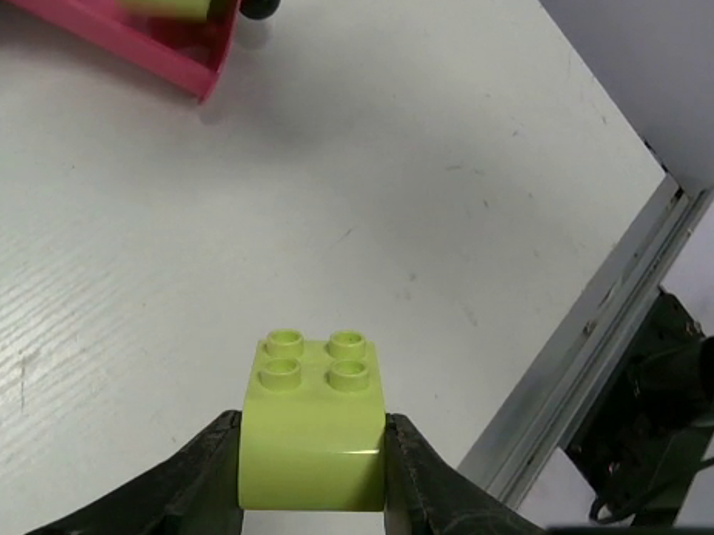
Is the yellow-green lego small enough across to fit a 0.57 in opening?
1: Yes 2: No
2
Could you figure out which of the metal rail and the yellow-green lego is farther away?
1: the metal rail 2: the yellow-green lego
1
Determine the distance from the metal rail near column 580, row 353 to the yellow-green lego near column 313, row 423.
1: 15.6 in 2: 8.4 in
1
